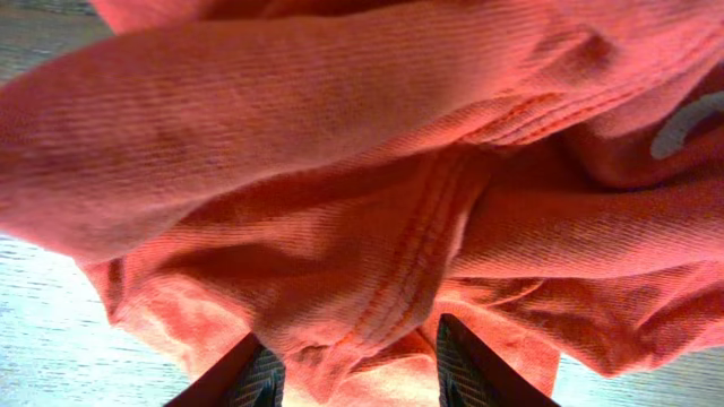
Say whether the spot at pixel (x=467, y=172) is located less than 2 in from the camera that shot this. nope
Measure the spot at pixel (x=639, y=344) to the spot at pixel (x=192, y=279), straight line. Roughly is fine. 5 in
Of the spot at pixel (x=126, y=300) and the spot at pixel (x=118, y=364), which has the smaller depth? the spot at pixel (x=126, y=300)
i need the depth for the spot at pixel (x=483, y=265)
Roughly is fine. 3 in
